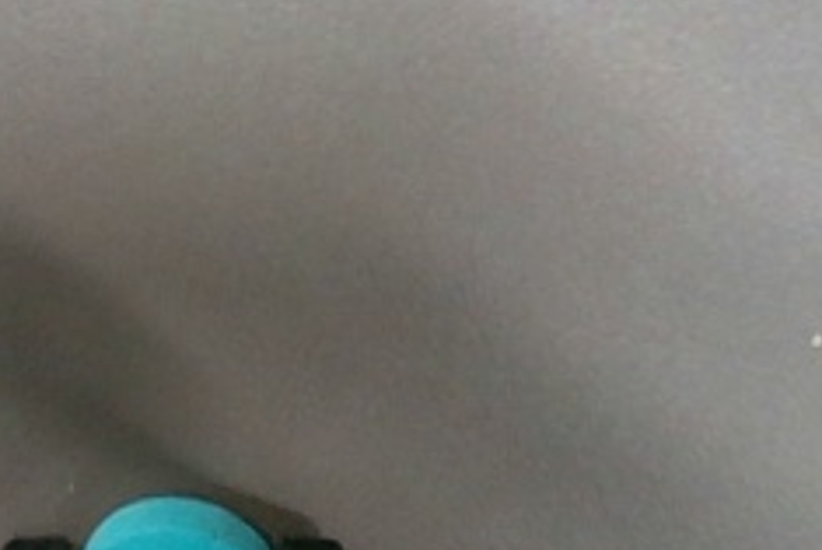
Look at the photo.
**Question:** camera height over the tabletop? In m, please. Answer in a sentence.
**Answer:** The lens's height over the tabletop is 0.146 metres.

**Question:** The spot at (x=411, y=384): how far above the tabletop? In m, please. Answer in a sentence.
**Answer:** Relative to the tabletop, the height of the spot at (x=411, y=384) is 0.000 metres.

